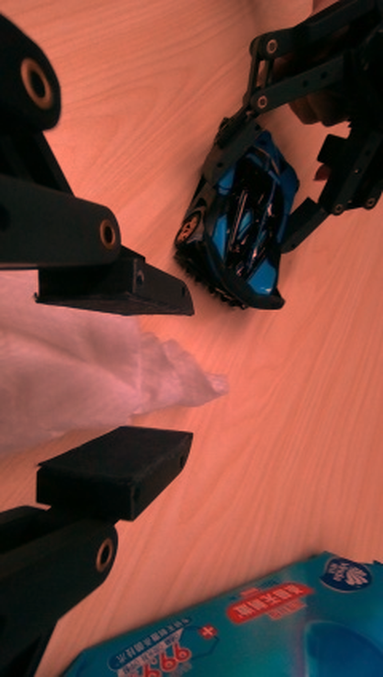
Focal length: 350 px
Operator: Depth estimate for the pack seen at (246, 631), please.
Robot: 15.5 cm
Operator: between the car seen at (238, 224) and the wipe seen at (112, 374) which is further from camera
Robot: the car
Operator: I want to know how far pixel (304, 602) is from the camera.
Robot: 18.0 cm
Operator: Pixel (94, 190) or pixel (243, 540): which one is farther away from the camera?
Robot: pixel (243, 540)
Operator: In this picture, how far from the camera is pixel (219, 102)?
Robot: 24.7 cm
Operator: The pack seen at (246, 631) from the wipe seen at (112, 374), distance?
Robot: 13.3 cm
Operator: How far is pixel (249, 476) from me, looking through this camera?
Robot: 21.7 cm
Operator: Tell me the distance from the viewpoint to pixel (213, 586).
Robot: 18.8 cm
